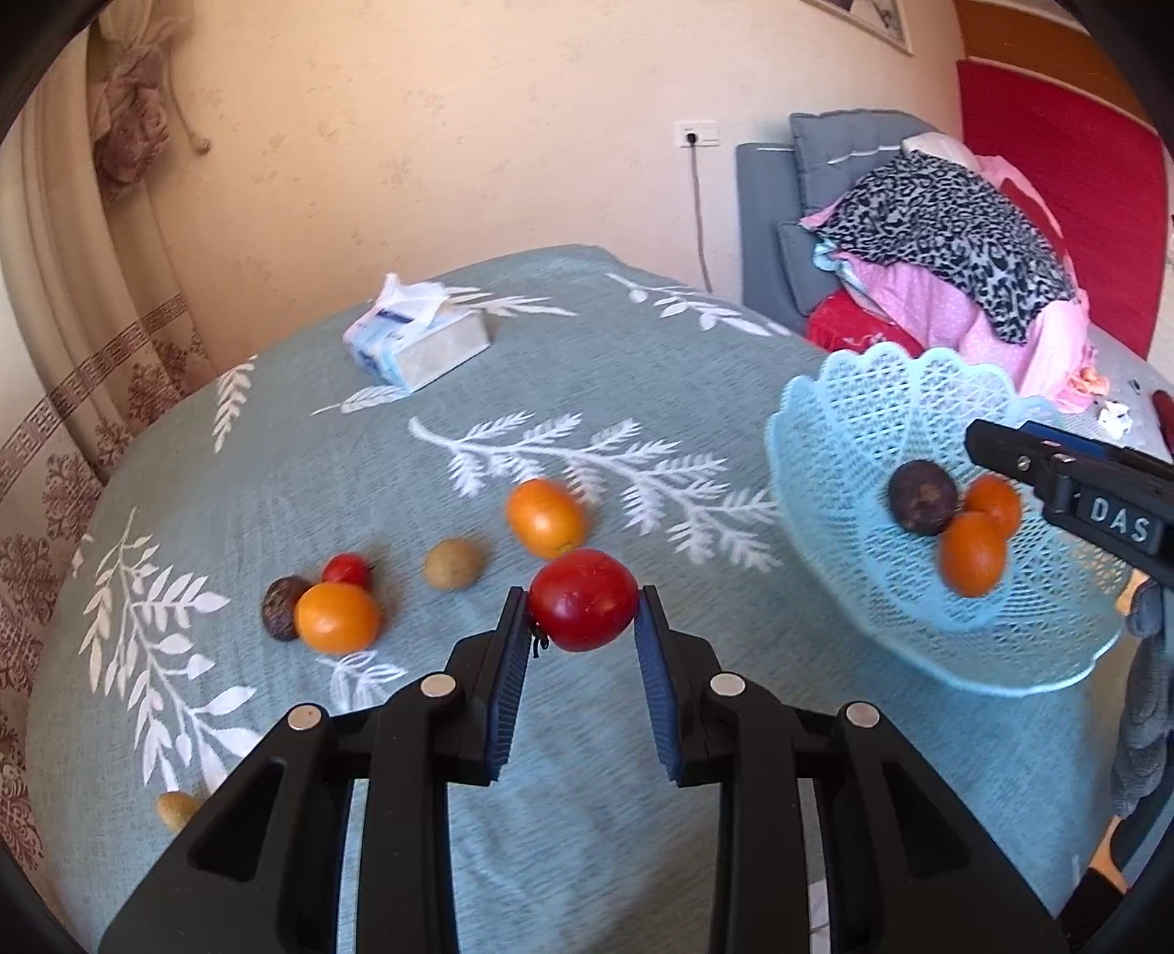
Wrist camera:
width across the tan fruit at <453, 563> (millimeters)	32
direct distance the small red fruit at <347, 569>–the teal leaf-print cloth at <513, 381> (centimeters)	20.0
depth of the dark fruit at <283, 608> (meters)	0.196
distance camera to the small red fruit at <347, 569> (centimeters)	21.3
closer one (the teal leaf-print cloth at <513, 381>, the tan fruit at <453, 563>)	tan fruit
